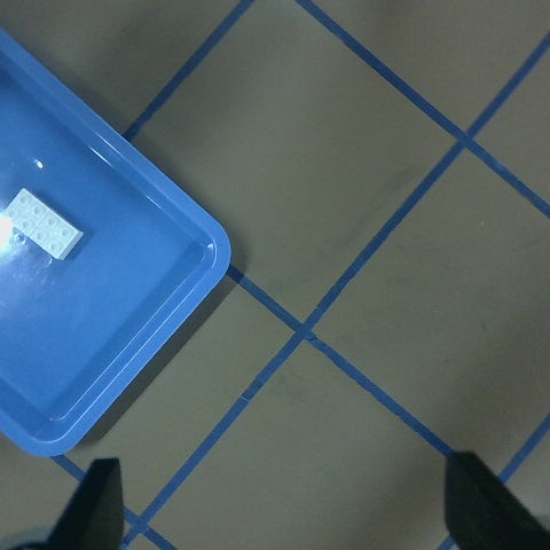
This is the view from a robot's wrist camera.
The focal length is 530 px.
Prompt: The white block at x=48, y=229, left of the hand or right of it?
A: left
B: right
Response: A

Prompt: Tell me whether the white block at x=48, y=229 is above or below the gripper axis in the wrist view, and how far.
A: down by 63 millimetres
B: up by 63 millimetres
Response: B

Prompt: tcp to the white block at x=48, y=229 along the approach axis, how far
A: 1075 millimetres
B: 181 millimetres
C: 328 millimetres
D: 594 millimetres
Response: C

